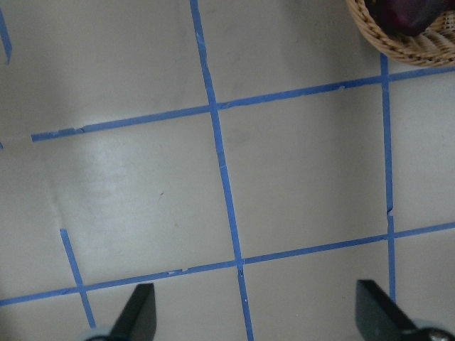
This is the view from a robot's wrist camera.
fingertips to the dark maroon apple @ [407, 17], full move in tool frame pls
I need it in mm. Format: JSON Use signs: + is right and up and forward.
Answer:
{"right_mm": 190, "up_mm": 207, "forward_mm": 238}
